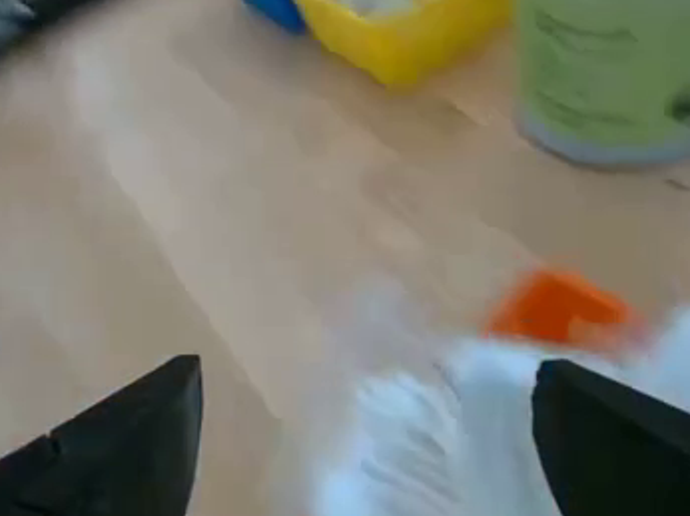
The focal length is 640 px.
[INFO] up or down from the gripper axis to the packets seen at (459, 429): down
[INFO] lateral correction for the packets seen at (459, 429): right by 1.2 in
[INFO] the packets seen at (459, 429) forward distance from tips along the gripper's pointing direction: 1.9 in
